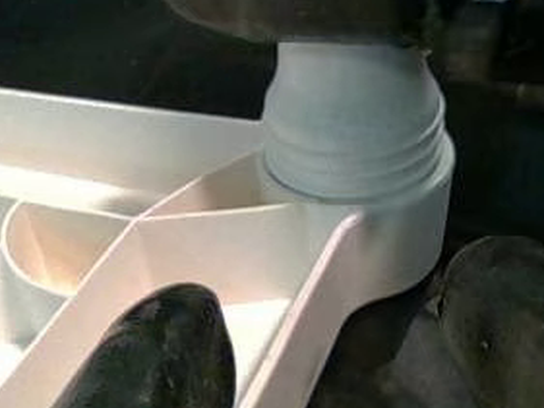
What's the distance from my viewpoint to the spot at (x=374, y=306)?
~8.7 inches
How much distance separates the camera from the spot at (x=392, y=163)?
~7.9 inches
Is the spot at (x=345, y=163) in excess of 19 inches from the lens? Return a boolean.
false
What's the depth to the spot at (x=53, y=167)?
~10.2 inches
